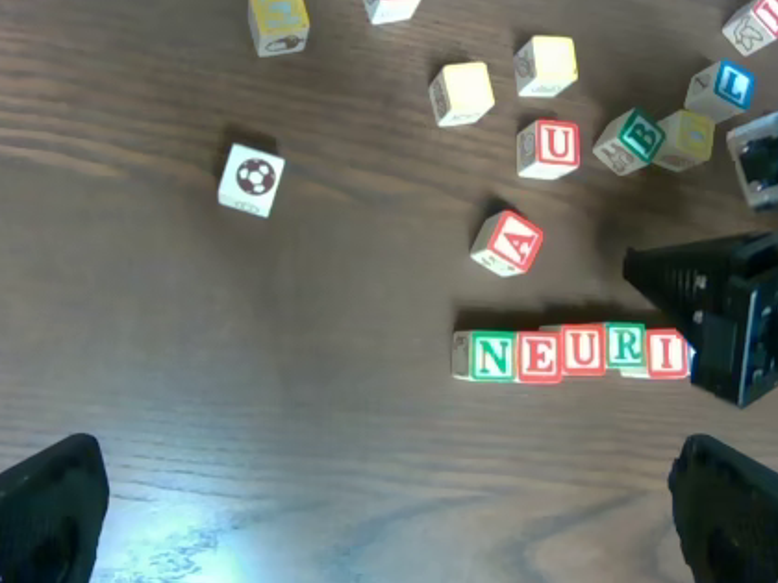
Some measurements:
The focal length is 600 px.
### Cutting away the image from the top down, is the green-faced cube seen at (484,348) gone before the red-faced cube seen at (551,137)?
no

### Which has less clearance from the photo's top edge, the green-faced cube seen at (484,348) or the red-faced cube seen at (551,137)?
the red-faced cube

